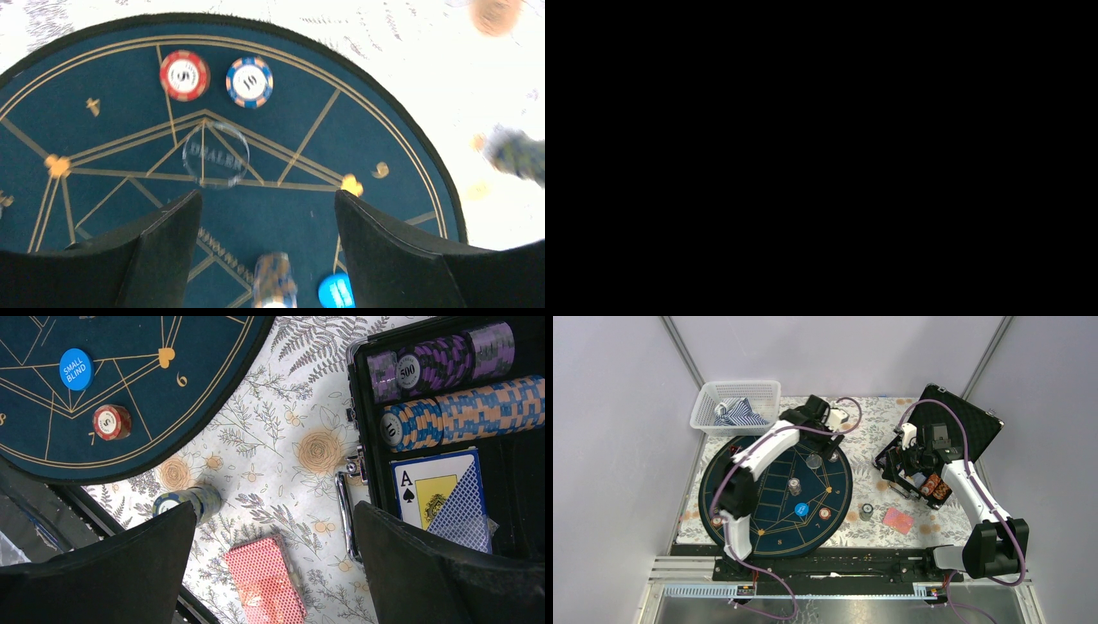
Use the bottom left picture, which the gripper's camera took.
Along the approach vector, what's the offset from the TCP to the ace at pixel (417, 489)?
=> Approx. 57mm
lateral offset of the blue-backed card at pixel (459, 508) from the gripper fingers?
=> Right 152mm
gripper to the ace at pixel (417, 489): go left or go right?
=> Right
